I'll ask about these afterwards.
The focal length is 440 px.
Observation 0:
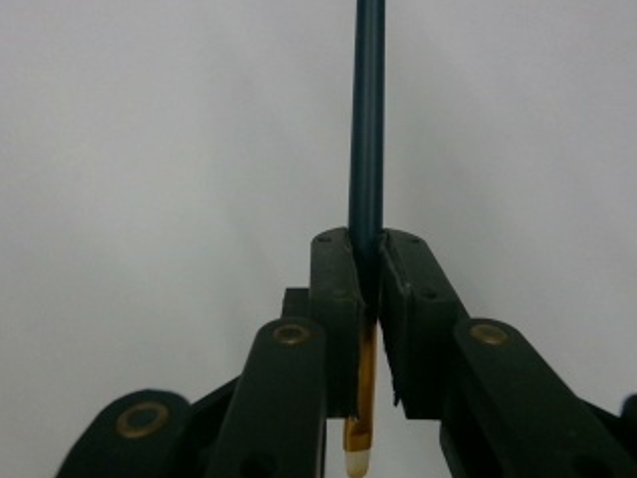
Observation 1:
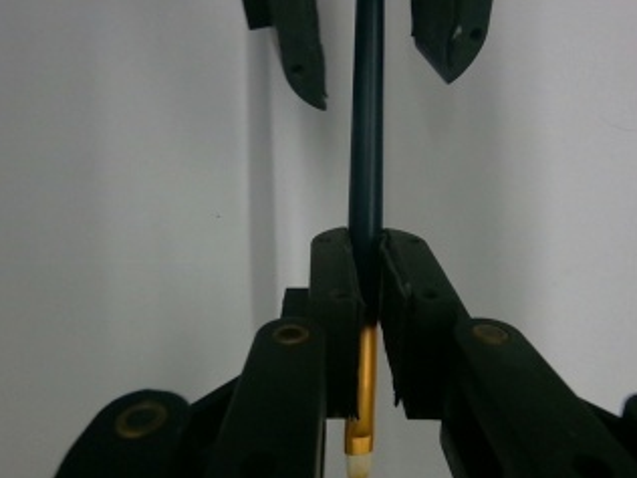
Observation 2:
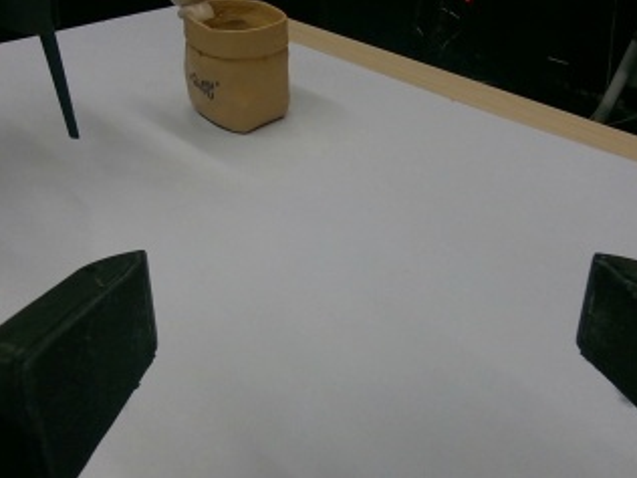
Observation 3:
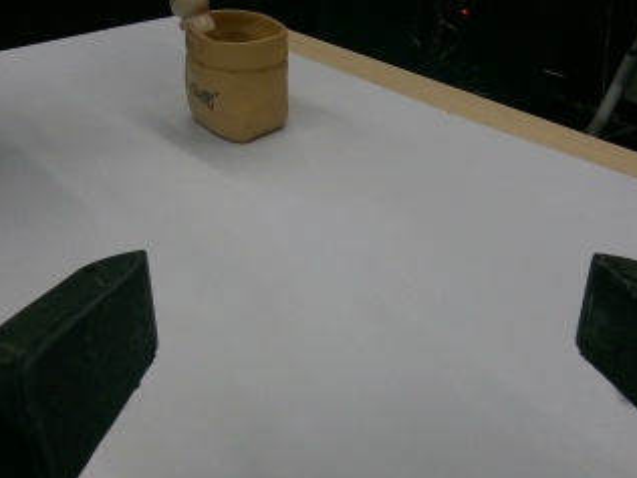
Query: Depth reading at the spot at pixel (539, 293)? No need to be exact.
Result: 0.23 metres
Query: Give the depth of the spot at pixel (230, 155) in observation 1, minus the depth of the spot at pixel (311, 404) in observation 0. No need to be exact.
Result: 0.10 metres
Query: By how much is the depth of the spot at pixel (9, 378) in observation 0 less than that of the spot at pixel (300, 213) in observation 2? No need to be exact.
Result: 0.11 metres
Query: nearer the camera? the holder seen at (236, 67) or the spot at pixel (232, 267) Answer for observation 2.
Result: The spot at pixel (232, 267)
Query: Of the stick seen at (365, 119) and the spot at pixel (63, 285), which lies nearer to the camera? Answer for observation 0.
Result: The stick seen at (365, 119)
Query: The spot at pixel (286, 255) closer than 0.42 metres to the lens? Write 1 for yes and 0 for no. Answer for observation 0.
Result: 1
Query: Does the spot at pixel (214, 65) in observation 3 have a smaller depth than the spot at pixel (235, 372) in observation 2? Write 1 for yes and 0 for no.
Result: 0
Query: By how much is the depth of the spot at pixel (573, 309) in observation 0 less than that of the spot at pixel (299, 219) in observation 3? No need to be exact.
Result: 0.11 metres
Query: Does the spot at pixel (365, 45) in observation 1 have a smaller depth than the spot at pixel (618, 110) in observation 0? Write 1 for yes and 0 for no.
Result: 1
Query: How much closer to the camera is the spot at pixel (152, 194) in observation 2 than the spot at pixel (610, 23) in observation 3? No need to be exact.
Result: 1.14 metres
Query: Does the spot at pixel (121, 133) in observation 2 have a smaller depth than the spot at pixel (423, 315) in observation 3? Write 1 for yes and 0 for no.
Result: 0
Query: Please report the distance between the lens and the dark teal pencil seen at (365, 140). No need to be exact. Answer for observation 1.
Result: 0.09 metres
